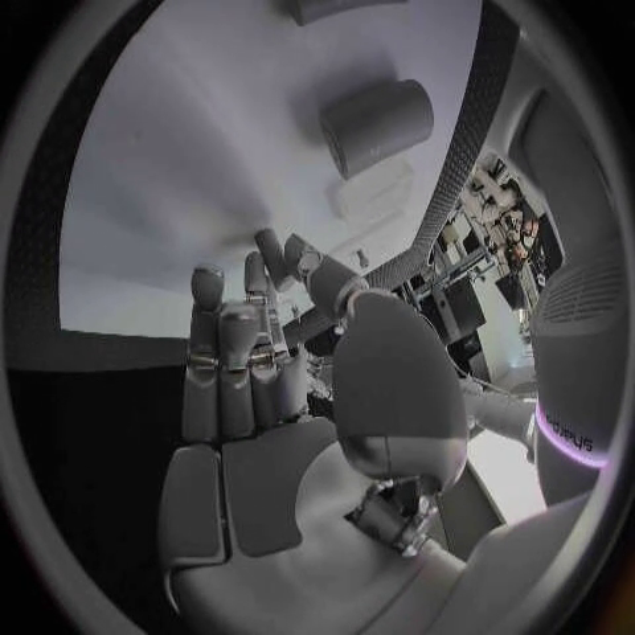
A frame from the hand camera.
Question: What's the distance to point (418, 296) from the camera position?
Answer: Its depth is about 44.0 inches.

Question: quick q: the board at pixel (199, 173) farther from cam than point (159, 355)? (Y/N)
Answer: N

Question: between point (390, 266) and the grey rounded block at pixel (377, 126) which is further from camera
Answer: Point (390, 266) is the farther one.

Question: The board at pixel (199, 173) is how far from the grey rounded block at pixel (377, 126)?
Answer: Roughly 3.6 inches.

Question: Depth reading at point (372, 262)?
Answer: Around 12.1 inches.

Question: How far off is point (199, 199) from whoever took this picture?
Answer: Somewhere near 3.1 inches.

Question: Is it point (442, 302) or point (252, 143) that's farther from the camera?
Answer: Probably point (442, 302).

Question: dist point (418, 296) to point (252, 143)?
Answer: 51.4 inches

